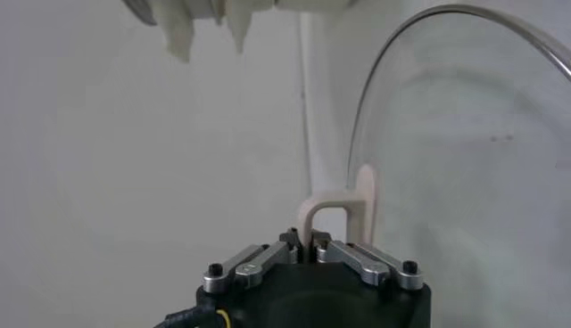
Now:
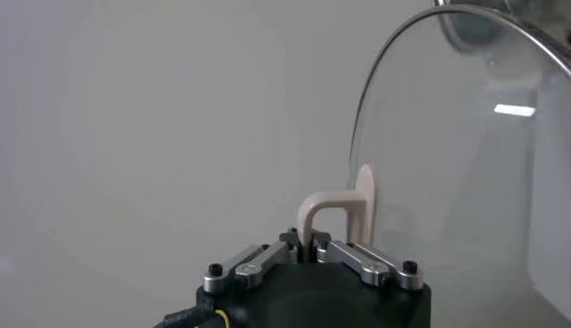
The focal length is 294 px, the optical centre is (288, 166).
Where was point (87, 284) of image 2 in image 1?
out of view
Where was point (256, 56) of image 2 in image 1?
[21, 40]
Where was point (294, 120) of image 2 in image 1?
[77, 115]
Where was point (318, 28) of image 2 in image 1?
[96, 17]
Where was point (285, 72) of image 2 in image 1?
[61, 62]
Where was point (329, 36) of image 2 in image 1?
[109, 28]
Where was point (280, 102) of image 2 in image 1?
[58, 95]
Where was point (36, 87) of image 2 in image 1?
out of view
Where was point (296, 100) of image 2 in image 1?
[77, 92]
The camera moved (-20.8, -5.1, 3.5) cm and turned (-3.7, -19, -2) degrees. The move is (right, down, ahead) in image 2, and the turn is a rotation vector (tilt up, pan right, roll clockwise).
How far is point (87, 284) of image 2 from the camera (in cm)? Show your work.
Same point in image 1: out of view, so can't triangulate
Estimated depth ~ 81.9 cm
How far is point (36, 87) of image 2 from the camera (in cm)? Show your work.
Same point in image 1: out of view, so can't triangulate
Estimated depth ~ 68.8 cm
